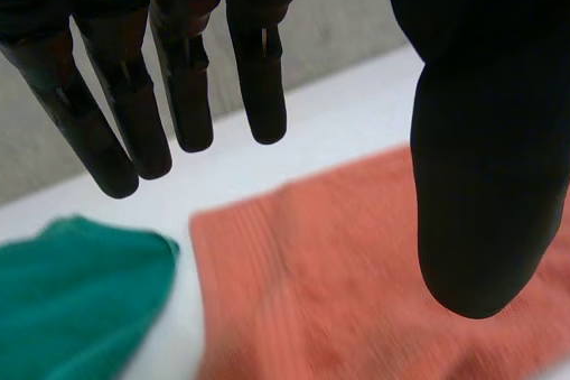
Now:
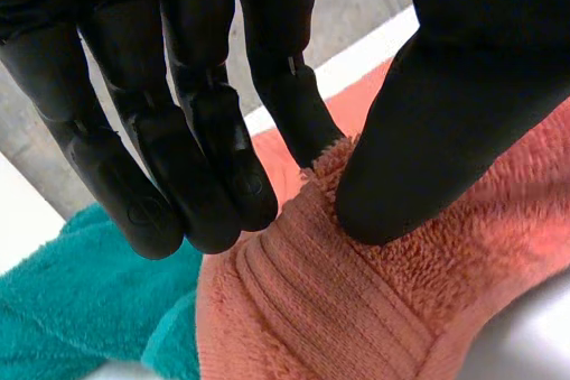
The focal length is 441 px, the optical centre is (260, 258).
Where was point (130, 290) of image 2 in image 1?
[3, 359]
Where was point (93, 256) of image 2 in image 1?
out of view
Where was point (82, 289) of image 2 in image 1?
out of view
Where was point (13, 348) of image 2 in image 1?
out of view
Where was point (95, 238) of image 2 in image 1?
out of view
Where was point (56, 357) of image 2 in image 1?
out of view
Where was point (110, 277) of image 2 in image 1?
out of view
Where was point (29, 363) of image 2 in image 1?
out of view
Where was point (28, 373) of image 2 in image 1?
out of view
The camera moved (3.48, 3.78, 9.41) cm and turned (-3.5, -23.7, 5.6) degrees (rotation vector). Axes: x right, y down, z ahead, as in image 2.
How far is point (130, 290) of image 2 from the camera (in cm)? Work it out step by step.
Same point in image 1: (3, 359)
Lens distortion: small
With the camera's turn undone = (3, 359) rotated by (3.5, 23.7, -5.6) degrees = (219, 333)
Parallax in x = 219 - 130 = 89 px
Pixels from centre = 219 - 260 = -41 px
Depth = (focal length × move right - pixels from centre × move ahead) / parallax = (441 × 3.48 - (-41) × 9.41) / 89 = (1534.68 - (-385.81)) / 89 = 1920.49 / 89 = 21.6 cm
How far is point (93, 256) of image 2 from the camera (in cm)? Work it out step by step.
Same point in image 1: out of view, so can't triangulate
Estimated depth ≈ 25.6 cm
